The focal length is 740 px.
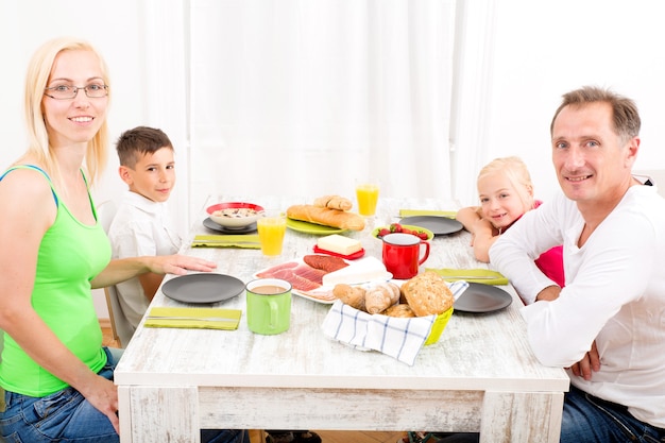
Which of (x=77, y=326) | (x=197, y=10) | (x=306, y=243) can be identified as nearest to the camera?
(x=77, y=326)

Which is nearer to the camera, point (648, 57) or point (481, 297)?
point (481, 297)

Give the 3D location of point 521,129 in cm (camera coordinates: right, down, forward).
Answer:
(89, -44, 347)

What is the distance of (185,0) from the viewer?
3.29 metres

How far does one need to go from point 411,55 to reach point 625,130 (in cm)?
186

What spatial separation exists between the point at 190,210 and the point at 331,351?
2.12 m

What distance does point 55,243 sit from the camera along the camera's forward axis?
64.2 inches

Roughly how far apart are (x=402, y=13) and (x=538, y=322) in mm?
2116

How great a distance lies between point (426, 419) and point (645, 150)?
8.61ft

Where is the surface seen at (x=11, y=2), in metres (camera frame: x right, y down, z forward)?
(-1.38, -0.94, 3.16)

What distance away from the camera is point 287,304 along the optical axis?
1530 millimetres

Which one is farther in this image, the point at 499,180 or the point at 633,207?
the point at 499,180

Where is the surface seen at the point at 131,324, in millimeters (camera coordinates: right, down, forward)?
(-606, 310, 2215)

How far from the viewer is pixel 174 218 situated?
3.45 meters

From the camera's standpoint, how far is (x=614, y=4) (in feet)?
11.0

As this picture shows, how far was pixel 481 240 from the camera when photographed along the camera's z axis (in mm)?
2105

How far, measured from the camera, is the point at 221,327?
154 centimetres

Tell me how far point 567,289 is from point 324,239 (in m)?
0.78

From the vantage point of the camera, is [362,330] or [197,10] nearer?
[362,330]

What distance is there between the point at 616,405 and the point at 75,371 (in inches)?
46.7

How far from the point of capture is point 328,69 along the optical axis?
3.35 meters

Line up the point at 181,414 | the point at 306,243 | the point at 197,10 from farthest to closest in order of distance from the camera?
the point at 197,10
the point at 306,243
the point at 181,414

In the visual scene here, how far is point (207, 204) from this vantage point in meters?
2.60
